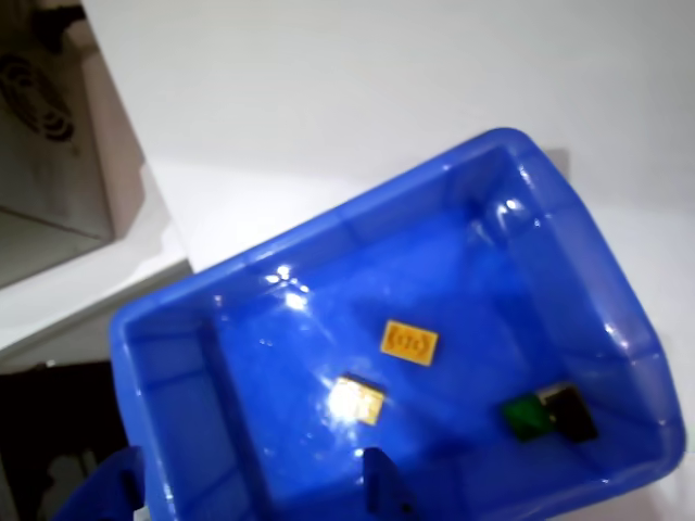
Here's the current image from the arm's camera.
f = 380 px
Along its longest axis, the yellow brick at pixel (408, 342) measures 28 mm.
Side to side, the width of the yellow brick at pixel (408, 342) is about 18 mm.
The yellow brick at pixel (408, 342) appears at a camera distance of 205 mm.
